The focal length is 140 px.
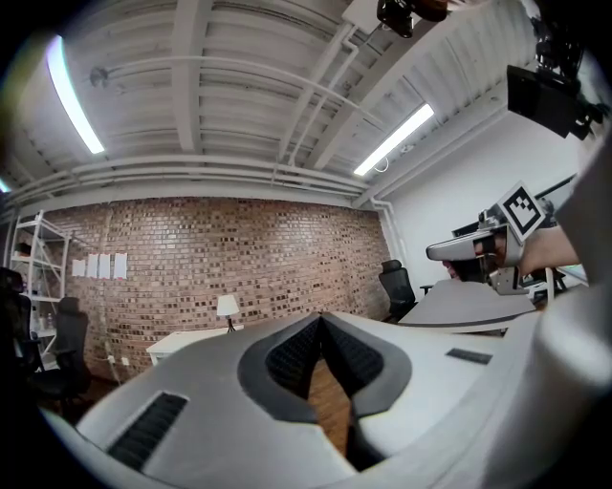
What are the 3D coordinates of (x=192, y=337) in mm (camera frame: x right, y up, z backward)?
(-1050, -852, -917)

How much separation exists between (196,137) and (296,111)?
107.5 centimetres

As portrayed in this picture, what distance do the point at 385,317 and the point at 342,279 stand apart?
3.915ft

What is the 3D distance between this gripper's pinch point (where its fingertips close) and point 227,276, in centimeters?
164.5

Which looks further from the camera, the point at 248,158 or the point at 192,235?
the point at 248,158

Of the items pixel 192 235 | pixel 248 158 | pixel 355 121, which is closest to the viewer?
pixel 355 121

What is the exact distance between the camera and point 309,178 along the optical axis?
201.4 cm

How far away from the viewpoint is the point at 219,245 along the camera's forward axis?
4.834ft

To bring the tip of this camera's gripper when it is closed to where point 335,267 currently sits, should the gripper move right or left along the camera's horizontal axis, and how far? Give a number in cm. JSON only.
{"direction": "right", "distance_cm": 34.0}

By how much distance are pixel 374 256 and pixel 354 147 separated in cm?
187.2

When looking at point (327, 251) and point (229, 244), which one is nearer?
point (229, 244)

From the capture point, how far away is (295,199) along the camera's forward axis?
2.116 m

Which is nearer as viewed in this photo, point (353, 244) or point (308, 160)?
point (308, 160)

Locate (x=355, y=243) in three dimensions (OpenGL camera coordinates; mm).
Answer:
(749, -25, -2406)

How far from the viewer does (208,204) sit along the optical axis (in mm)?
1527

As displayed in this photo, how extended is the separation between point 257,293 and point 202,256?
2.448ft

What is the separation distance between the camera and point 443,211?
5.996ft

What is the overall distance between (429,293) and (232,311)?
174.9cm

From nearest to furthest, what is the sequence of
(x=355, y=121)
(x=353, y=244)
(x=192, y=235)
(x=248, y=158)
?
(x=355, y=121) < (x=192, y=235) < (x=248, y=158) < (x=353, y=244)

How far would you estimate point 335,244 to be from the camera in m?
2.208

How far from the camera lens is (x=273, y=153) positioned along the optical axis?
1760mm

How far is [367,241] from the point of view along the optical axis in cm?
256.6

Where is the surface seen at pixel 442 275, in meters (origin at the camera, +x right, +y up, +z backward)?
(2.166, -0.565, -1.871)

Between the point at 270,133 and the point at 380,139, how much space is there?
5.015 ft

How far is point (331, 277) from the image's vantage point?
200.5 centimetres

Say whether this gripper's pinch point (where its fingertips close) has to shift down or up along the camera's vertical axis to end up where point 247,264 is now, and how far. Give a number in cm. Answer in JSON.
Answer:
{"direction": "down", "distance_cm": 20.6}

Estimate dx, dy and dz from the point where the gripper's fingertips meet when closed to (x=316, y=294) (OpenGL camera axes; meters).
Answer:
(0.052, -0.646, -1.716)
